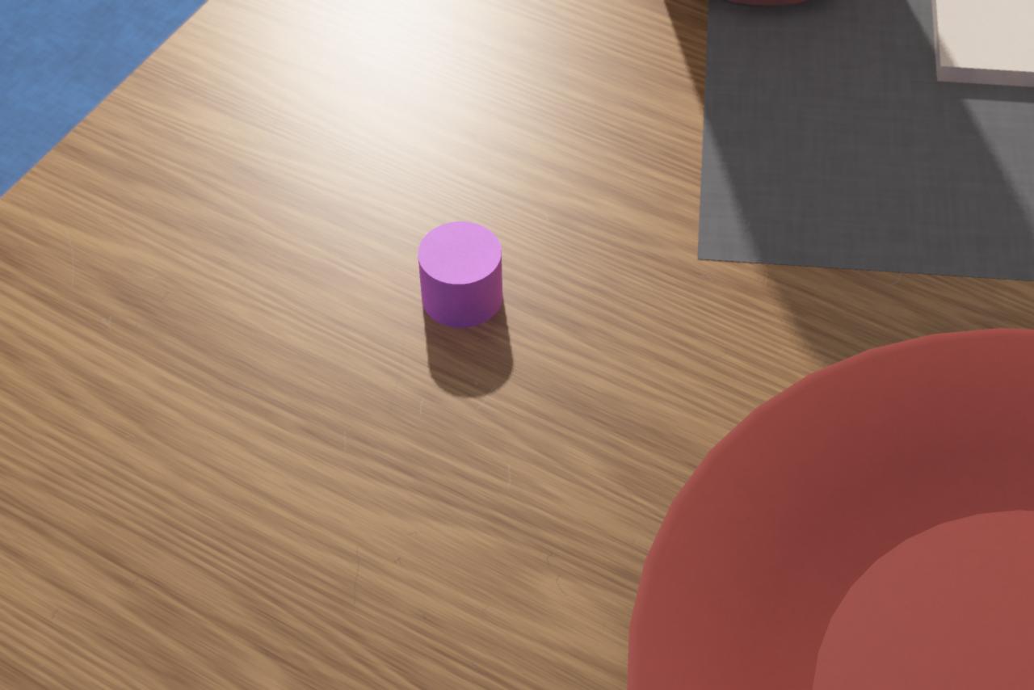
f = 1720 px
**Given 40 centimetres, is the cylinder seen at (460, 274) nearer the camera than that?**
No

**Measure how far the cylinder seen at (460, 274) and the spot at (3, 44) are from each other. Tell me briefly.**
I get 126.2 centimetres.

**Is the spot at (3, 44) nearer the camera than the spot at (779, 605) is?**
No

**How far is the spot at (695, 369) from me, looking through this camera? Tell me briefly.**
It's roughly 50.2 centimetres from the lens.

**So is the spot at (868, 595) further from the camera than 30 centimetres, would you say?**
Yes

**Which object, the spot at (528, 229) or the spot at (89, 628), has more distance to the camera? Tell me briefly.**
The spot at (528, 229) sits farther back.

**Distance from camera to the spot at (981, 360): does it exceed 100 centimetres?**
No

